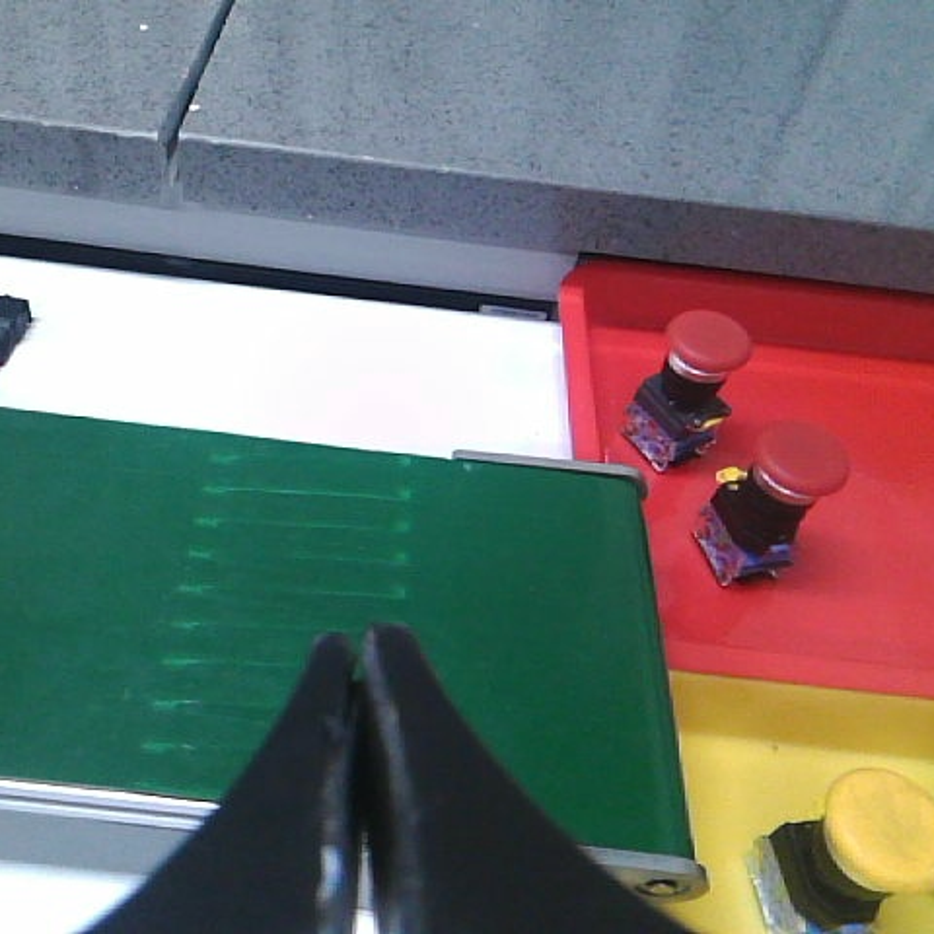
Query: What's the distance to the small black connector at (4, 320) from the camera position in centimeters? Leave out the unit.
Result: 50.6
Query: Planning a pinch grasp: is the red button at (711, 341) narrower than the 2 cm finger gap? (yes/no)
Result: no
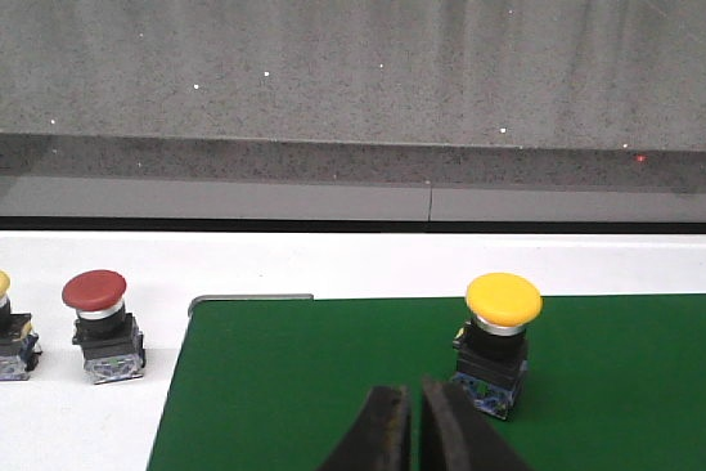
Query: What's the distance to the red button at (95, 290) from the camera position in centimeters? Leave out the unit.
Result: 40.9
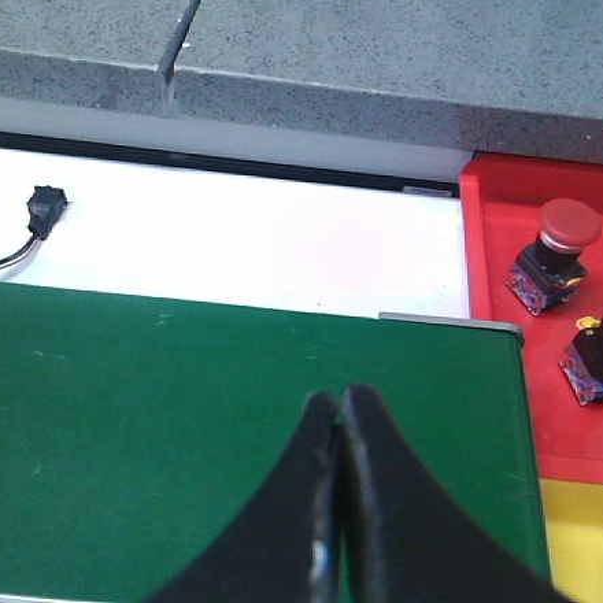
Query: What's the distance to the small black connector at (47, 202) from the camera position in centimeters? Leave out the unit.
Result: 47.7
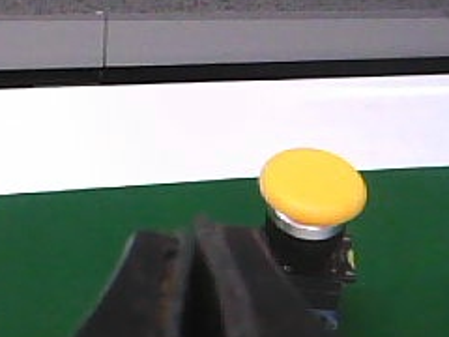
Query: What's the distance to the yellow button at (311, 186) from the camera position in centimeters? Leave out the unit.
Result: 33.8
